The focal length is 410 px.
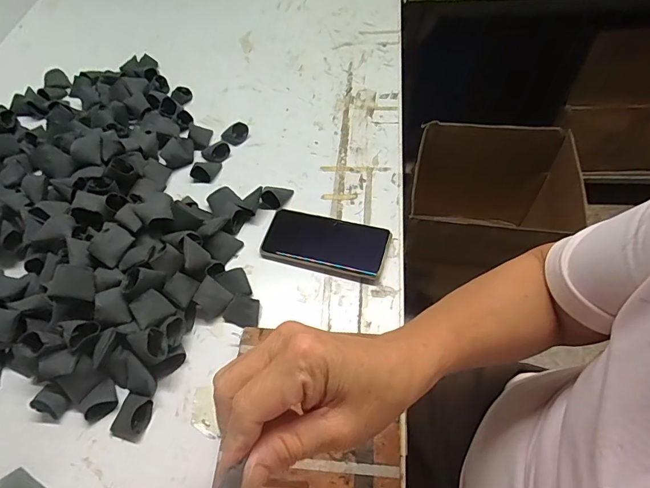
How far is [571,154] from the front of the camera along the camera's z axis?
111.5 centimetres

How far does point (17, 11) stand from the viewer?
973mm

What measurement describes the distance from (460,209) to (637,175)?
0.528m

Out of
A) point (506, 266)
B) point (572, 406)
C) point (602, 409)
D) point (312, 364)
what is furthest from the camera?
point (506, 266)

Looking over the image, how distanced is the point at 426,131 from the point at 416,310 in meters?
0.519

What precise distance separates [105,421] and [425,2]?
2.963 ft

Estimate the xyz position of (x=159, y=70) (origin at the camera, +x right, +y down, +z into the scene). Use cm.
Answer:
(-31.5, -33.2, 79.2)

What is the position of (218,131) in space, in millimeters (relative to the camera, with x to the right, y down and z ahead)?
(-177, -188, 690)

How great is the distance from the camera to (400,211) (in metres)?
0.566

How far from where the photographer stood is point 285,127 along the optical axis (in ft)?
2.242

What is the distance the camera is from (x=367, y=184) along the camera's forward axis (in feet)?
1.962

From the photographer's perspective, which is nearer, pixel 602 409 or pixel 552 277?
pixel 602 409

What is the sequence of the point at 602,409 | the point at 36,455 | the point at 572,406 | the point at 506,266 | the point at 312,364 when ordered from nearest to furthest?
the point at 312,364 → the point at 602,409 → the point at 572,406 → the point at 506,266 → the point at 36,455

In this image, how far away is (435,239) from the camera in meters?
0.959

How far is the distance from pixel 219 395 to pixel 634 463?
232 mm

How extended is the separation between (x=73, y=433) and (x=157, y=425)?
0.301 ft

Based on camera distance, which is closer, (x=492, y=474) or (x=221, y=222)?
(x=492, y=474)

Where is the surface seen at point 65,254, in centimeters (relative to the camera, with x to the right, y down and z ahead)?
(-30.5, 1.2, 48.7)

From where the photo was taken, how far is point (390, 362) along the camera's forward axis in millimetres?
223

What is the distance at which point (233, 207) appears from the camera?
58.7 cm

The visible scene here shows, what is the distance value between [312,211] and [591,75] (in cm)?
80.9

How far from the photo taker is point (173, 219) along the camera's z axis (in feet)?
1.718
